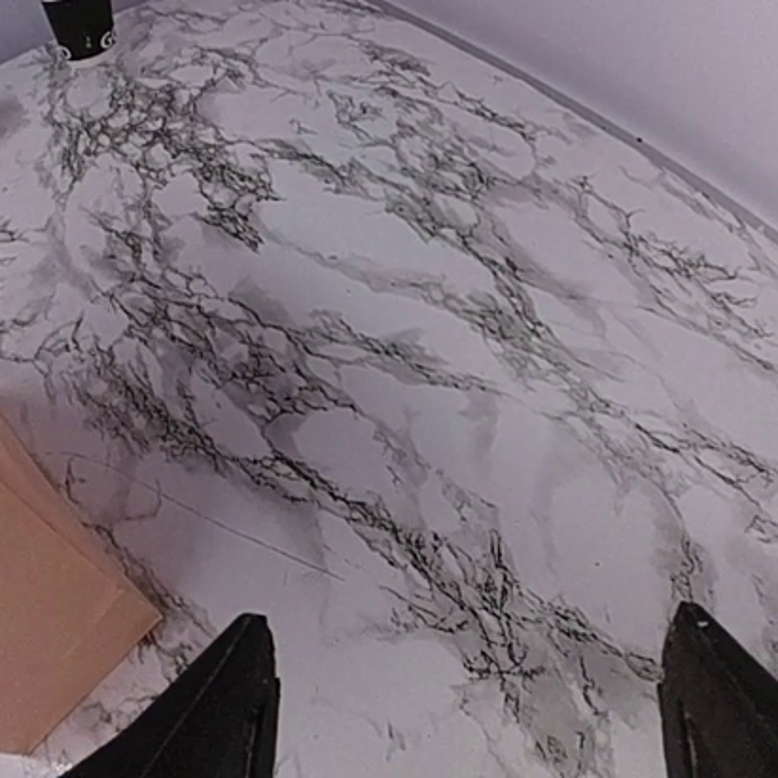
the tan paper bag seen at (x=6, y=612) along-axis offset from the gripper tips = 5.4 cm.
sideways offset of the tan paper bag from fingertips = Left 16.5 cm.
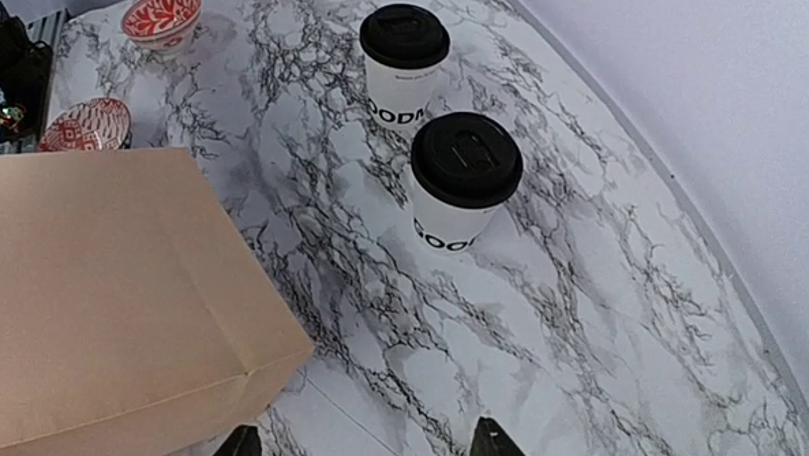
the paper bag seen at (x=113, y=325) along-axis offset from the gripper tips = 11.7 cm.
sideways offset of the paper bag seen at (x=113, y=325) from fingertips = Left 13.6 cm.
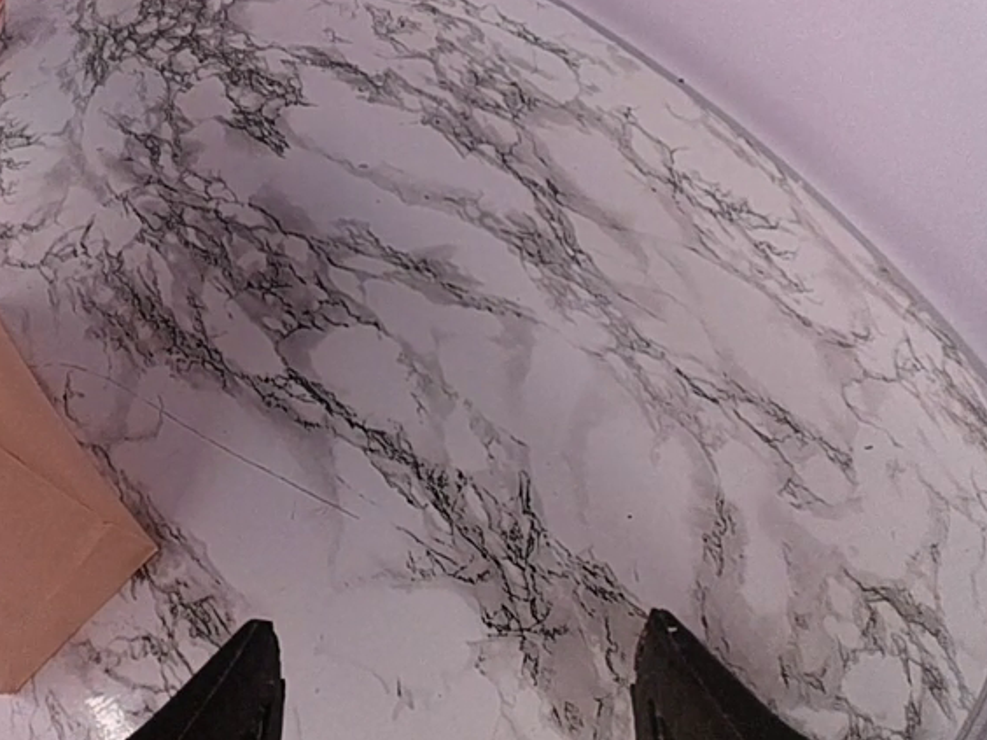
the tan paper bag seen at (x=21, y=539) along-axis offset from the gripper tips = 5.3 cm.
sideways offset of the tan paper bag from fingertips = Left 14.3 cm.
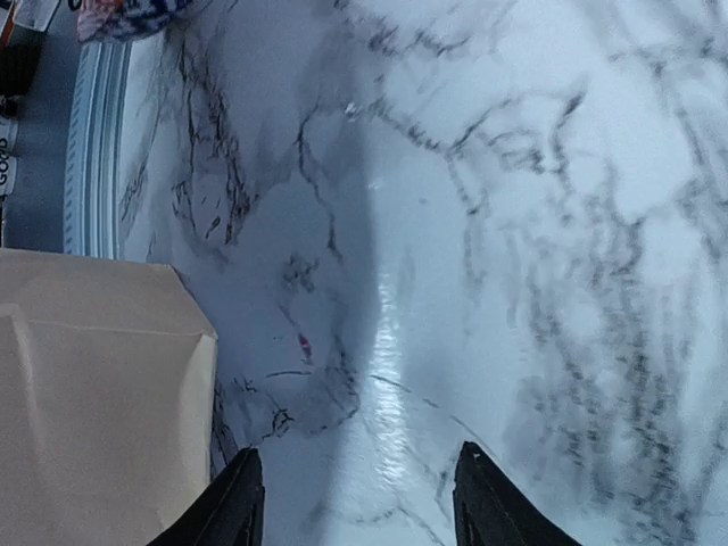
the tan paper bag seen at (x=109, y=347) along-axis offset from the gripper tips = 3.5 cm.
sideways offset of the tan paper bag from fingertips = Left 8.9 cm.
